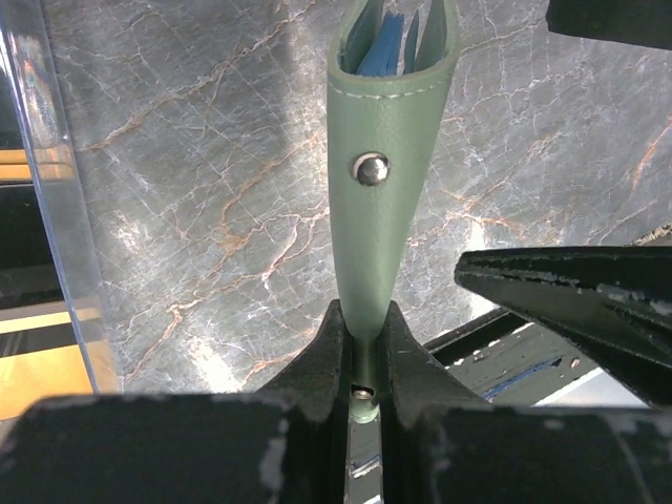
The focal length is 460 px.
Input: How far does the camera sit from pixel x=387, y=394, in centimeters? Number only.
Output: 8
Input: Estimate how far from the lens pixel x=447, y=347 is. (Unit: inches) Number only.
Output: 13
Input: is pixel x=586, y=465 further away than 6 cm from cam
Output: no
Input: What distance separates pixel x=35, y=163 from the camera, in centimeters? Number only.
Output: 18
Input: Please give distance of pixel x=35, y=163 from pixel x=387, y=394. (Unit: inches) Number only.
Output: 7
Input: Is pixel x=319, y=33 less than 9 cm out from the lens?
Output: no
